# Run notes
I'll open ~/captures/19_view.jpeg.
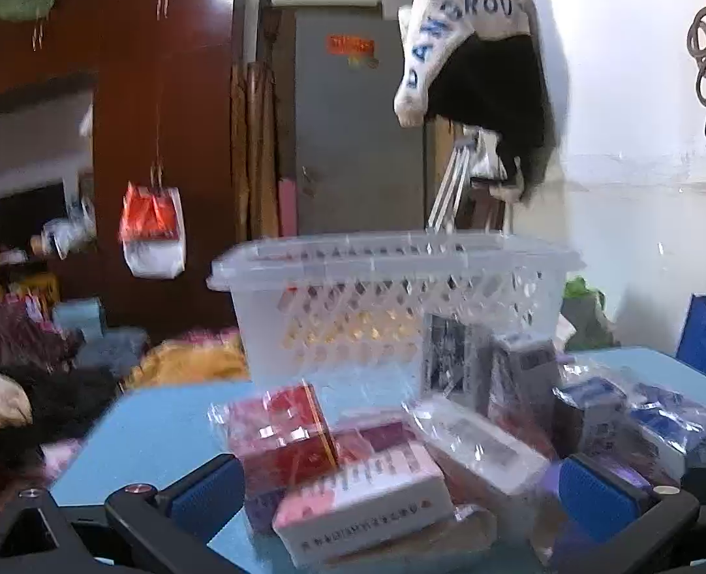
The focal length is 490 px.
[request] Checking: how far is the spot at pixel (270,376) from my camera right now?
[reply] 35.6 centimetres
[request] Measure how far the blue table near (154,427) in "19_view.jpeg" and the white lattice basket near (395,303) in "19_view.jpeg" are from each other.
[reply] 23.0 centimetres
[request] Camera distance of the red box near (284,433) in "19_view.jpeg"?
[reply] 22.2 centimetres
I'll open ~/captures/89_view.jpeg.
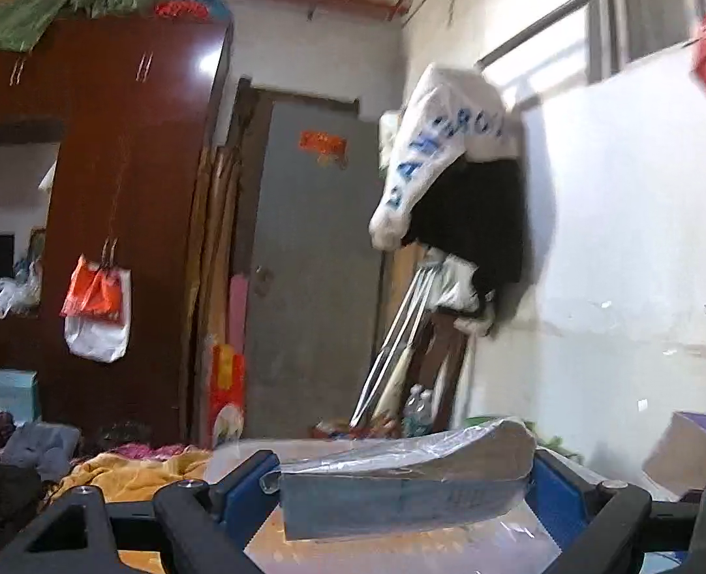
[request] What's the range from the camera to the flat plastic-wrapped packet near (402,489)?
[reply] 12.6 centimetres
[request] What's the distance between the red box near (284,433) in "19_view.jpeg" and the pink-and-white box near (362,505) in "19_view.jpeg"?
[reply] 5.9 centimetres
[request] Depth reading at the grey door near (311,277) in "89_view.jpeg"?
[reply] 276.9 centimetres
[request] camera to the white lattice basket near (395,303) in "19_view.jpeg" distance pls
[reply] 34.2 centimetres
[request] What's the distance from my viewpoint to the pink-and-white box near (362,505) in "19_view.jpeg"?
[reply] 17.8 centimetres
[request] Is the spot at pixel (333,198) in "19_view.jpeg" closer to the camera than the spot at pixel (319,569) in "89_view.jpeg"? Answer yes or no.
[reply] no
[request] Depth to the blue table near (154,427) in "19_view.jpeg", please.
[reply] 37.9 centimetres
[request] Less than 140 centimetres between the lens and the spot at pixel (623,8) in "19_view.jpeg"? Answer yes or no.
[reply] yes
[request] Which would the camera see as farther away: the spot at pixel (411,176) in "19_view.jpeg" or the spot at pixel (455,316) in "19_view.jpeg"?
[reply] the spot at pixel (411,176) in "19_view.jpeg"
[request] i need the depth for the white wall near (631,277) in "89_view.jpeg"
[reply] 97.6 centimetres
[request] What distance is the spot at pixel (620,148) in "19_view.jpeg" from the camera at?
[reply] 104.3 centimetres
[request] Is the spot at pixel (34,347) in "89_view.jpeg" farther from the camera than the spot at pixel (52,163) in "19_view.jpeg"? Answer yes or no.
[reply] no
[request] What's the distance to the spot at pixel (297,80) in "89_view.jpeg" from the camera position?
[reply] 290.6 centimetres
